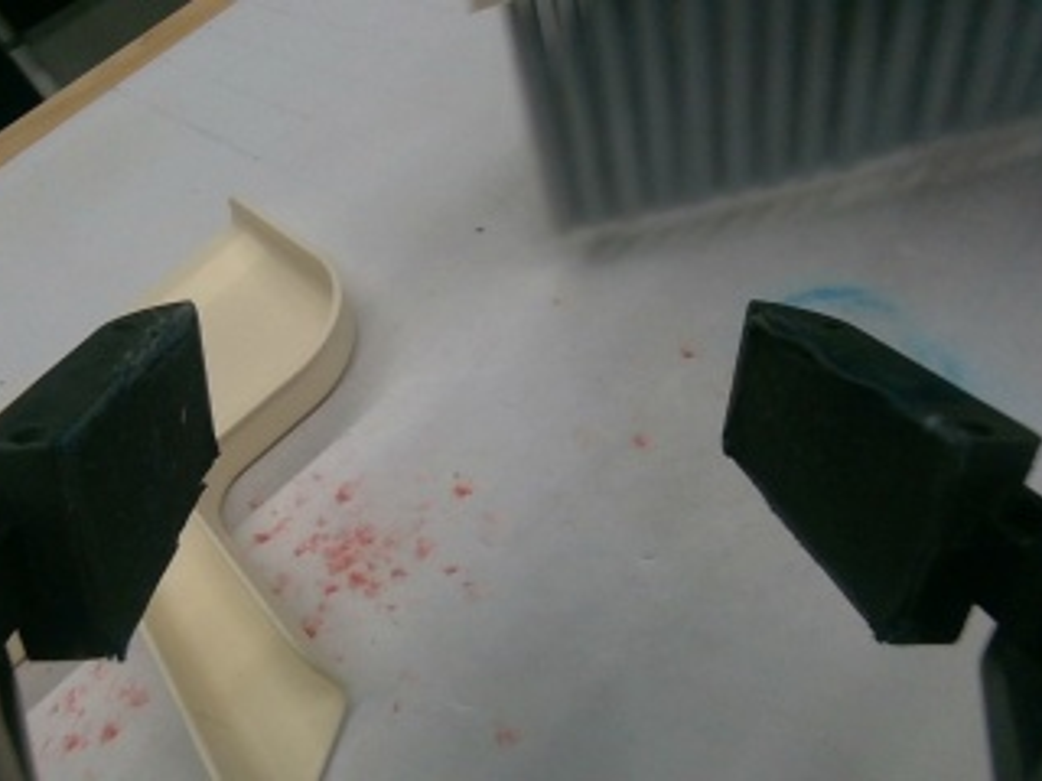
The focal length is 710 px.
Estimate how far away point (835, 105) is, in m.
0.181
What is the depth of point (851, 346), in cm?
8.6
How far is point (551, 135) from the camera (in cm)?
18.9
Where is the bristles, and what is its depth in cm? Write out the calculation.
Pixel: (799, 99)
Endpoints: (532, 112), (1030, 112)
Size in the image = 1030 - 532 = 498 px
Actual size ≈ 13.2 cm
Depth = focal length * actual size / size in the image = 710 * 13.2 / 498 = 18.8 cm
